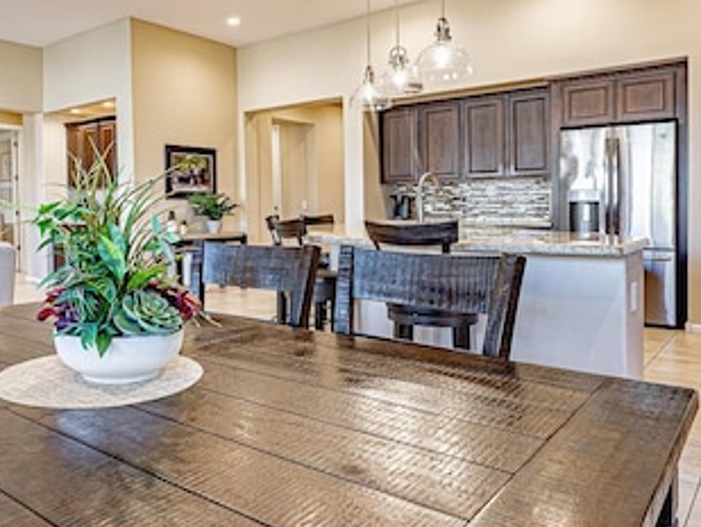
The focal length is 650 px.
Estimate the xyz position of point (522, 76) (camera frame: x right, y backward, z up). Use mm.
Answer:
(1436, -6130, 1642)

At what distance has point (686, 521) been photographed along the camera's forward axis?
2.41 meters

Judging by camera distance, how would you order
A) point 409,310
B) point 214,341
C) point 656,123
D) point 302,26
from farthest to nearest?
point 302,26, point 656,123, point 409,310, point 214,341

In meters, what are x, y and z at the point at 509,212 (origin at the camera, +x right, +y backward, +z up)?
(1.46, -6.76, 0.49)

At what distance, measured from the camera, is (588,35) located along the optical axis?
5893mm

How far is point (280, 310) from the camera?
10.4 ft

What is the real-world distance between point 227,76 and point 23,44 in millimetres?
2431

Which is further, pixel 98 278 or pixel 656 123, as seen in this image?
pixel 656 123

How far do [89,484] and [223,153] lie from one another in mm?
7116

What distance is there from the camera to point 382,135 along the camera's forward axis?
722cm

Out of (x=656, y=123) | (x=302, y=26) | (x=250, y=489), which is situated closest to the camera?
(x=250, y=489)

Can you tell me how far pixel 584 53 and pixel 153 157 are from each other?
407 centimetres

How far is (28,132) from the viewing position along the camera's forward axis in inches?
294

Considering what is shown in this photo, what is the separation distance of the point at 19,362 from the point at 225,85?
6.79 metres

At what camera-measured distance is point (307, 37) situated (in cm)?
727

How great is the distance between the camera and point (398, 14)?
6.73 m

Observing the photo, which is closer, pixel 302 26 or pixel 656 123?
pixel 656 123

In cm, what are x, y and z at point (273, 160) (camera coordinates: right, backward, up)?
(-107, -855, 136)

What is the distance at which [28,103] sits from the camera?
7.11m

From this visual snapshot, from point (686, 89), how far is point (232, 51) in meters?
4.64

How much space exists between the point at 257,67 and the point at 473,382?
7001 millimetres

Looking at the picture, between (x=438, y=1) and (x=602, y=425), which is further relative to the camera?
(x=438, y=1)

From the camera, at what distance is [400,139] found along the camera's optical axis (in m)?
7.11
